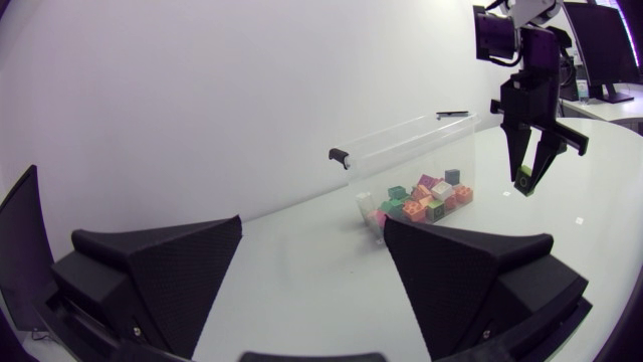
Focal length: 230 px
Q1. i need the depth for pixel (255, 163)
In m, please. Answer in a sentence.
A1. It's about 0.724 m away.

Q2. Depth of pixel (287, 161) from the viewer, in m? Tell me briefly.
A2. 0.740 m from the camera.

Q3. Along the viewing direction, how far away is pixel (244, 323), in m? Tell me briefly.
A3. Depth: 0.285 m.

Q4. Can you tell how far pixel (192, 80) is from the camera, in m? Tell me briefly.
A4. Somewhere near 0.643 m.

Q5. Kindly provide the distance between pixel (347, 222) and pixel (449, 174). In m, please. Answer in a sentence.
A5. They're about 0.260 m apart.

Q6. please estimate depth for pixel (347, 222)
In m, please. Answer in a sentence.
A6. Its depth is about 0.519 m.

